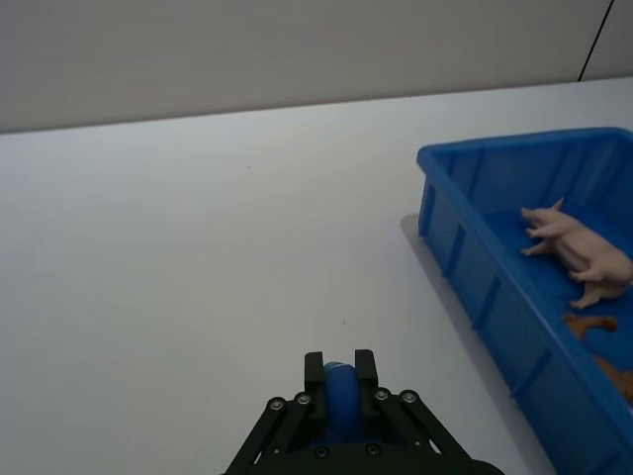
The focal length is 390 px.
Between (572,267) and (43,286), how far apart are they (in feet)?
1.239

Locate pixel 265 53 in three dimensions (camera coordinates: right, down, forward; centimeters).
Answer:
(-6.4, -21.5, 46.9)

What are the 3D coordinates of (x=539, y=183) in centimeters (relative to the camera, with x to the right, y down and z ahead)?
(18.3, -4.0, 31.9)

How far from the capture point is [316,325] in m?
0.259

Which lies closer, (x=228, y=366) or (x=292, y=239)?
(x=228, y=366)

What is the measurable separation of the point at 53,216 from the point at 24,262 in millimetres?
53

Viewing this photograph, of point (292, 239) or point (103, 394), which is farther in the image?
point (292, 239)

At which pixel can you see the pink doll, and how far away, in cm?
(585,253), 26.1 cm

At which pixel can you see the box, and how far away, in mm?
(475, 288), 245 mm

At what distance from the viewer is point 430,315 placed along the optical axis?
0.869ft

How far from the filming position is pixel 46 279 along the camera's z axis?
0.283m

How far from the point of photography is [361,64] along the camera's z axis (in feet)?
1.642

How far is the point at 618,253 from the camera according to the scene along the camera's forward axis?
25.4cm

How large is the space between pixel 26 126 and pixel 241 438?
0.468 metres

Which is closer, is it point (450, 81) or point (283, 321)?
point (283, 321)

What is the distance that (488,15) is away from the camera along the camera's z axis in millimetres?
490

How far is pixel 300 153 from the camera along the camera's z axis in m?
0.412

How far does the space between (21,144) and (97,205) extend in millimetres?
161

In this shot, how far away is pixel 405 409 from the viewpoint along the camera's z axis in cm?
14.3
